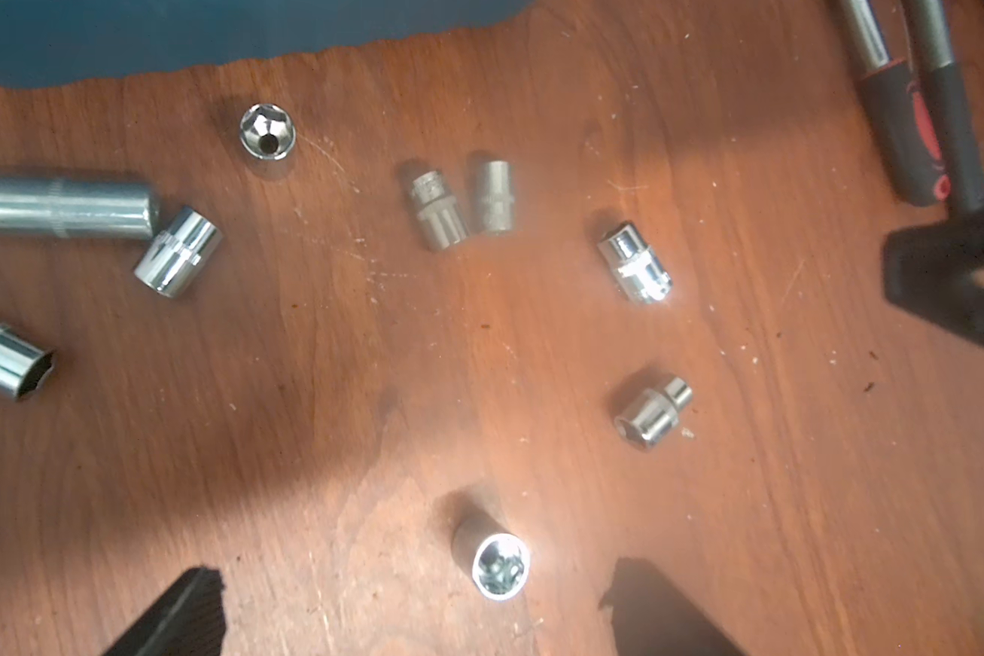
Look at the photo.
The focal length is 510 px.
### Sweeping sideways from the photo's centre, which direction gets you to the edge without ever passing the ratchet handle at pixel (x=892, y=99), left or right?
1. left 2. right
1

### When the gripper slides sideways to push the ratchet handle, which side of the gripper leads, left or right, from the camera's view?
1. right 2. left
1

